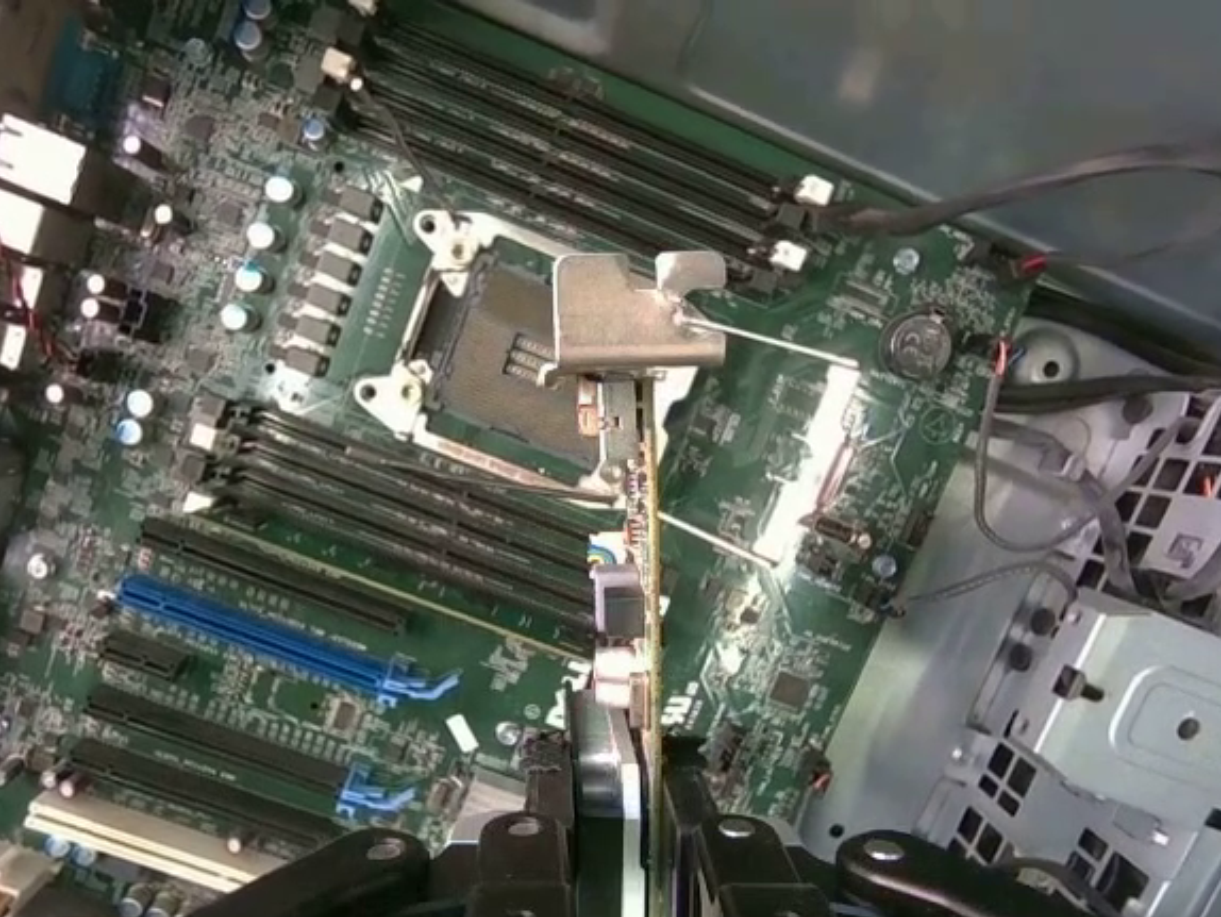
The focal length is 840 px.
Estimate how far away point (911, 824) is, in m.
0.318
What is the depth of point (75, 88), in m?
0.247
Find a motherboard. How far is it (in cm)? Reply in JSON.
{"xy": [294, 611], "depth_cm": 27.9}
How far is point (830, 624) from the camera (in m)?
0.288
